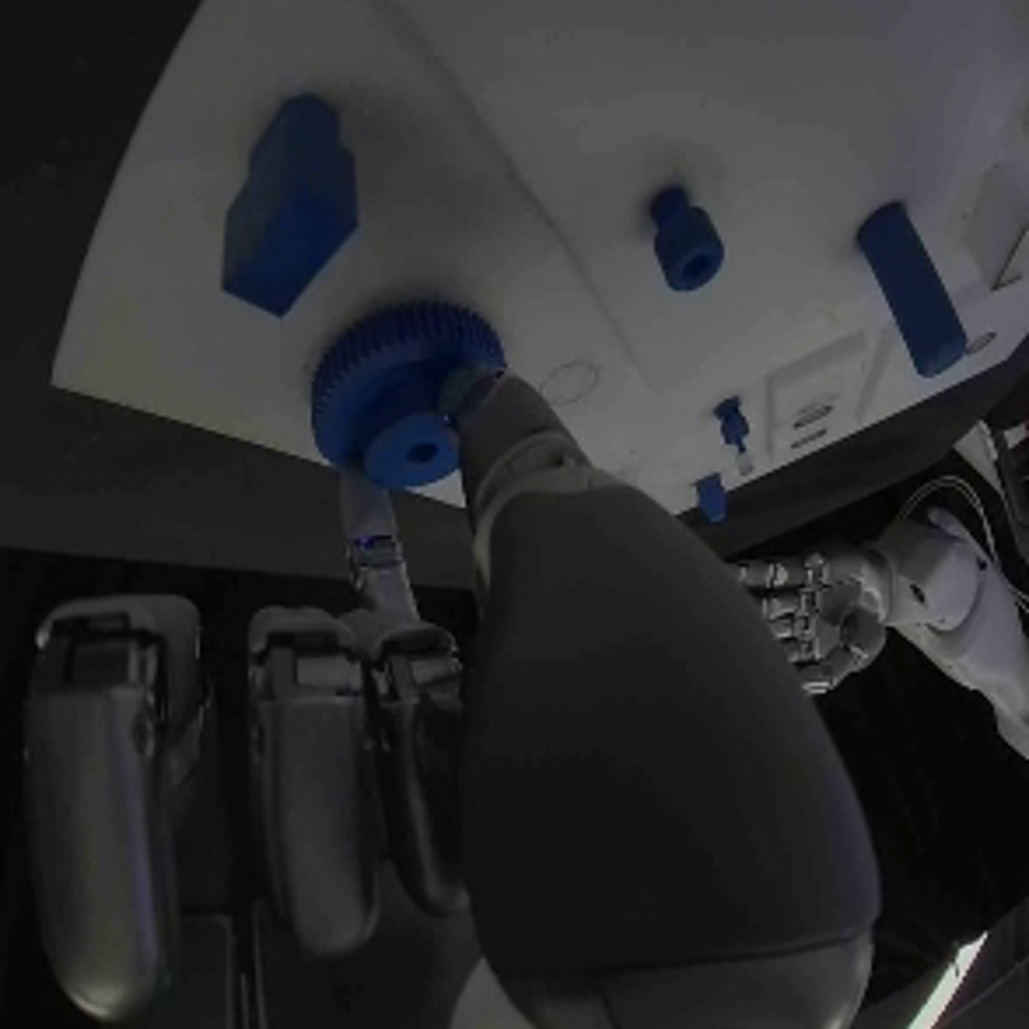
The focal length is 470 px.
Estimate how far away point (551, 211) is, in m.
0.083
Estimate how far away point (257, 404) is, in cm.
13.4
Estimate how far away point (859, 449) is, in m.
0.355
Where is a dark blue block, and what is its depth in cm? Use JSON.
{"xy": [295, 204], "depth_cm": 5.7}
